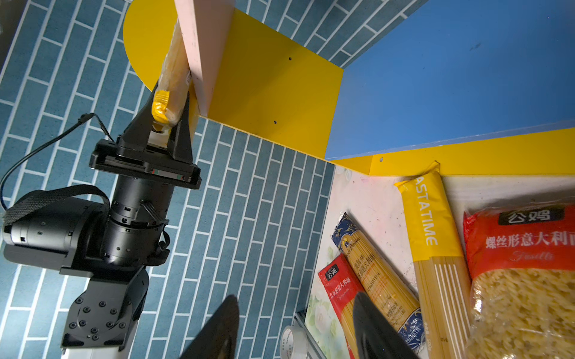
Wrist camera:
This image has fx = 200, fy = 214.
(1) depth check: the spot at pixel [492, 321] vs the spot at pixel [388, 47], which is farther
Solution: spot at pixel [388, 47]
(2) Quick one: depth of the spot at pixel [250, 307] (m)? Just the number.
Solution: 0.640
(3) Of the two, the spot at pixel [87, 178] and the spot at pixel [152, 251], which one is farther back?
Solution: spot at pixel [87, 178]
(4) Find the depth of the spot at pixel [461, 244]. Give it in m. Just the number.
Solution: 0.308
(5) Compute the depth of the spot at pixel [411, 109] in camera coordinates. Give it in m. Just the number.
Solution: 0.273
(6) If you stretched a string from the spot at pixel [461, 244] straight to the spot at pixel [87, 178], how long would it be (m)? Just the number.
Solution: 0.772
